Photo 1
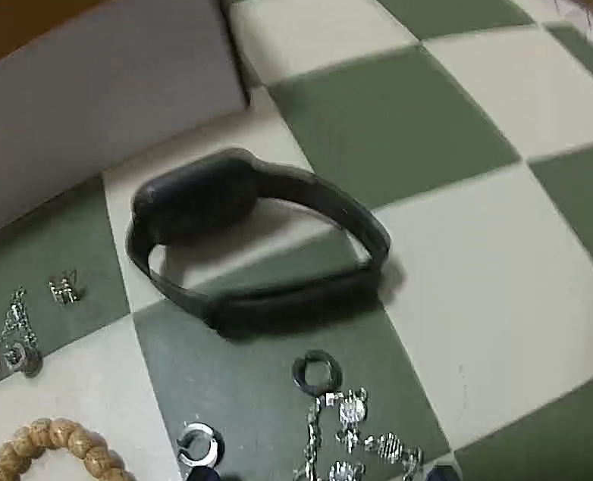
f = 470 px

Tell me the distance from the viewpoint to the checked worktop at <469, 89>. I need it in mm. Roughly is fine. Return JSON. {"estimate_mm": 175}
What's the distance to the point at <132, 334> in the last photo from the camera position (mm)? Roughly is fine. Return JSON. {"estimate_mm": 138}
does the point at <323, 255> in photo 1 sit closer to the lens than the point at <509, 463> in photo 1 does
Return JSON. {"estimate": false}
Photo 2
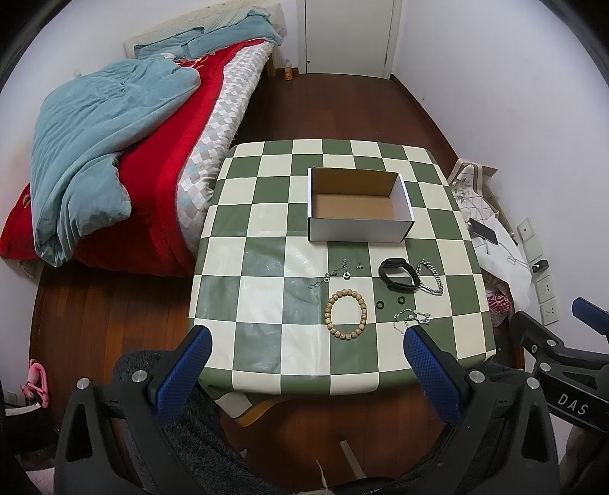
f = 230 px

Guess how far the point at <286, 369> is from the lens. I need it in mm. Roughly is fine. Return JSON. {"estimate_mm": 309}
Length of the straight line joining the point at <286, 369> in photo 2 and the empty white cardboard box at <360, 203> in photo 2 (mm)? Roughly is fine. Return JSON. {"estimate_mm": 326}
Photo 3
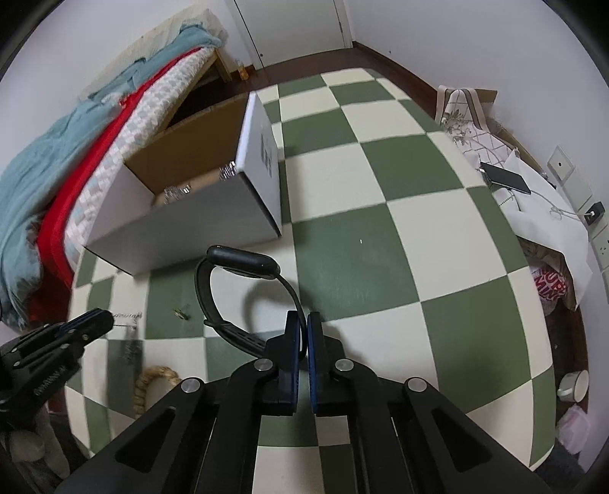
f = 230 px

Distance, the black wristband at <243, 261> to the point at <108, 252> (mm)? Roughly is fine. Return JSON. {"estimate_mm": 149}
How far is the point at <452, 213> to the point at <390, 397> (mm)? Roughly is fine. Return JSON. {"estimate_mm": 141}
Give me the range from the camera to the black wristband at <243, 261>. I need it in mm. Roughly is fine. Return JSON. {"estimate_mm": 107}
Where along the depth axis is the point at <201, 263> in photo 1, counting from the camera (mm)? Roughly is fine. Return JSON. {"estimate_mm": 147}
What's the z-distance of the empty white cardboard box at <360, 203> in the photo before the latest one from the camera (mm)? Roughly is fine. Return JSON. {"estimate_mm": 439}
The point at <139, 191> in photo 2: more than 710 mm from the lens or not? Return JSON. {"estimate": false}
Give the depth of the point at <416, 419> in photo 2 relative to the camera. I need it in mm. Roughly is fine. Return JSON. {"estimate_mm": 586}
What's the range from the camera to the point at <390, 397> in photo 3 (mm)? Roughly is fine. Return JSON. {"estimate_mm": 60}
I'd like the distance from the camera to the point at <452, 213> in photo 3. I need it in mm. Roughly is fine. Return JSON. {"estimate_mm": 145}
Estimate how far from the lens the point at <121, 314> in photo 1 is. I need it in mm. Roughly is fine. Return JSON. {"estimate_mm": 142}
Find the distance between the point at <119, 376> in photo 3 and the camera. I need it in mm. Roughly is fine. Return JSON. {"estimate_mm": 150}
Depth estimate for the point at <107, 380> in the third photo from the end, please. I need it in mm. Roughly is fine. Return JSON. {"estimate_mm": 131}
